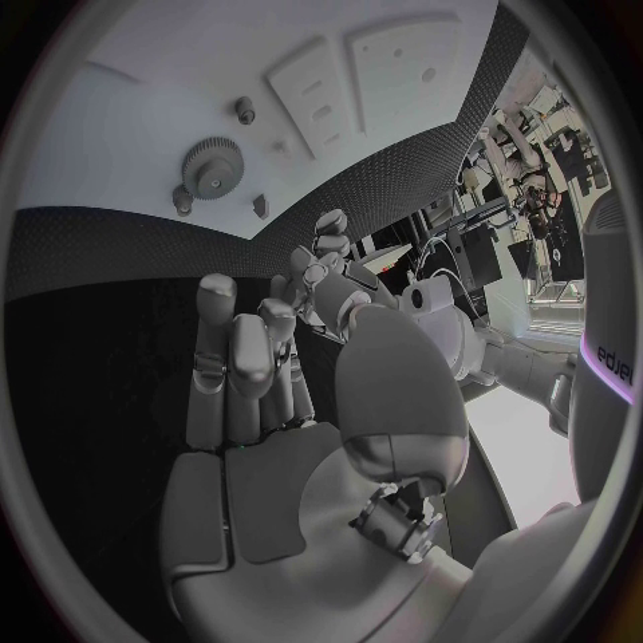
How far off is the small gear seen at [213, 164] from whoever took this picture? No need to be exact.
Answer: 5 in.
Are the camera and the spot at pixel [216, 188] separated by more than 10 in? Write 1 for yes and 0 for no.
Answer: 0
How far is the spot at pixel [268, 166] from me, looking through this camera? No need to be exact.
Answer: 7 in.
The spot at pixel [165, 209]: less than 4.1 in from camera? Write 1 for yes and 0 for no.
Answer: 0
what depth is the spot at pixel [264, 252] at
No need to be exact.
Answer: 16 in.
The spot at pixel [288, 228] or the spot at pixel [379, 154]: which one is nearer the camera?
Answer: The spot at pixel [379, 154].
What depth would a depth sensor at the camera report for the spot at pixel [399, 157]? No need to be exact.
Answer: 10 in.
